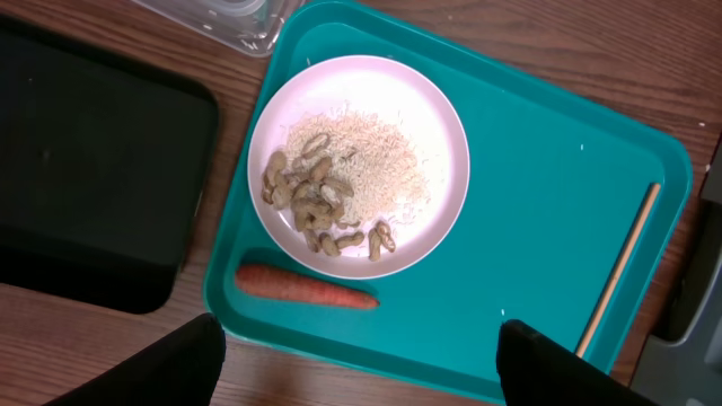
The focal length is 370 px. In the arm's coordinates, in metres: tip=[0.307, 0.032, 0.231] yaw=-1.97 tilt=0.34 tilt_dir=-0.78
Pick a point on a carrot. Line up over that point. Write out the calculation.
Carrot: at (264, 281)
Spot straight below the gripper: (326, 209)
Error right in the picture ≈ -0.052 m
Error up in the picture ≈ -0.060 m
Picture right, in the arm's axes = (cos(yaw), sin(yaw)) = (cos(-1.97), sin(-1.97)) = (-0.389, -0.921)
Picture up, in the arm's axes = (-sin(yaw), cos(yaw)) = (0.921, -0.389)
Move = error right × picture right + error up × picture up = -0.052 × (-0.389, -0.921) + (-0.060) × (0.921, -0.389) = (-0.035, 0.071) m
New position = tip + move = (0.307, 0.032) + (-0.035, 0.071) = (0.272, 0.103) m
Distance to move = √((-0.035)² + 0.071²) = 0.079 m
Lined up already (within 0.02 m)? 0.079 ≥ 0.02, so no
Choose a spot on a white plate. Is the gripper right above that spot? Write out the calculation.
White plate: at (369, 85)
Spot straight below the gripper: (326, 209)
Error right in the picture ≈ 0.037 m
Error up in the picture ≈ 0.103 m
Picture right, in the arm's axes = (cos(yaw), sin(yaw)) = (cos(-1.97), sin(-1.97)) = (-0.389, -0.921)
Picture up, in the arm's axes = (-sin(yaw), cos(yaw)) = (0.921, -0.389)
Move = error right × picture right + error up × picture up = 0.037 × (-0.389, -0.921) + 0.103 × (0.921, -0.389) = (0.080, -0.074) m
New position = tip + move = (0.307, 0.032) + (0.080, -0.074) = (0.387, -0.042) m
Distance to move = √(0.080² + (-0.074)²) = 0.109 m
Lined up (within 0.02 m)? 0.109 ≥ 0.02, so no
